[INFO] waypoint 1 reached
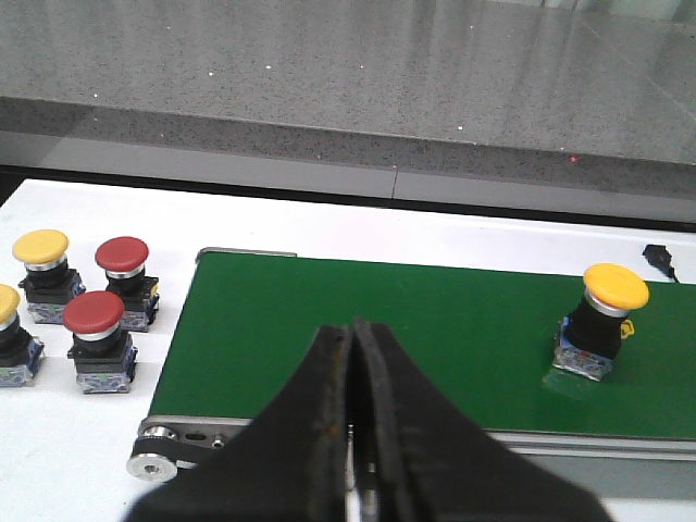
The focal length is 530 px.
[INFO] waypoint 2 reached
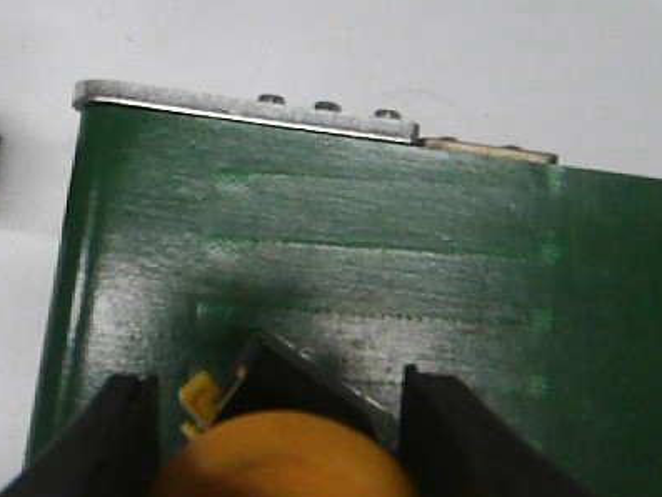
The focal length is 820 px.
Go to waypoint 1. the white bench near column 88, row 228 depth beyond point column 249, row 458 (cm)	47.7
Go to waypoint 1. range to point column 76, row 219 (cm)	55.2
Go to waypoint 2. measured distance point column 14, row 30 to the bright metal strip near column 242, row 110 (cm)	11.2
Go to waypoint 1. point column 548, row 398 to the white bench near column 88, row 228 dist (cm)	45.2
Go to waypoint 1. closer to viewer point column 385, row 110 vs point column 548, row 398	point column 548, row 398
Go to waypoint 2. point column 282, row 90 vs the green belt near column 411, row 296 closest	green belt near column 411, row 296
